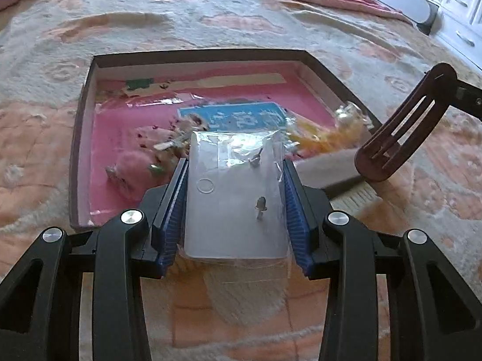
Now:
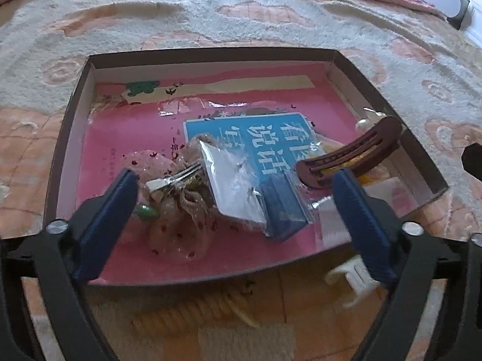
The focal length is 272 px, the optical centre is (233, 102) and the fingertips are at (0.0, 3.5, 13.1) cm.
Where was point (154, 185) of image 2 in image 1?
[159, 147]
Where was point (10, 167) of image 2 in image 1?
[23, 151]
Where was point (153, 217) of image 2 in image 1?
[160, 173]
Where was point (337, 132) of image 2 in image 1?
[307, 117]
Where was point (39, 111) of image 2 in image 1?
[46, 105]
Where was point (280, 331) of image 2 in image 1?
[273, 272]
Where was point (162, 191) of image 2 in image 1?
[167, 151]
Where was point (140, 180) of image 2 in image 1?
[148, 147]
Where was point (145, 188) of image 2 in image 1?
[151, 151]
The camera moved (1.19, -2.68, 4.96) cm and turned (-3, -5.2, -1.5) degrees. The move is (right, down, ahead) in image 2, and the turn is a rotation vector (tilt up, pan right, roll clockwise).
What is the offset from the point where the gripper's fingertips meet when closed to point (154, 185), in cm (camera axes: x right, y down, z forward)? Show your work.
In image 1: (159, 147)
Lens distortion: small
Without the rotation = (159, 147) rotated by (3, 5.2, 1.5) degrees = (184, 130)
Shift in y = 130 - 185 = -55 px
Pixels from centre = 130 - 102 = 28 px
Depth = (focal length * move down - pixels from centre * move ahead) / shift = (272 * (-2.68) - 28 * 4.96) / (-55) = (-728.96 - 138.88) / (-55) = -867.84 / (-55) = 15.8 cm
Right of the camera ~ -4.9 cm
Down from the camera ~ 5.2 cm
Offset = (right, down, depth) - fingertips = (-4.9, 5.2, 15.8) - (0.0, 3.5, 13.1) = (-4.9, 1.7, 2.7) cm
Between the fingers? no
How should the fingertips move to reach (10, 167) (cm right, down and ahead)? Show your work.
In image 1: (23, 151)
Lens distortion: too large to triangulate
Depth ~ 17.8 cm
Right of the camera ~ -20.1 cm
Down from the camera ~ 6.0 cm
Offset = (right, down, depth) - fingertips = (-20.1, 6.0, 17.8) - (0.0, 3.5, 13.1) = (-20.1, 2.5, 4.7) cm
Between the fingers? no
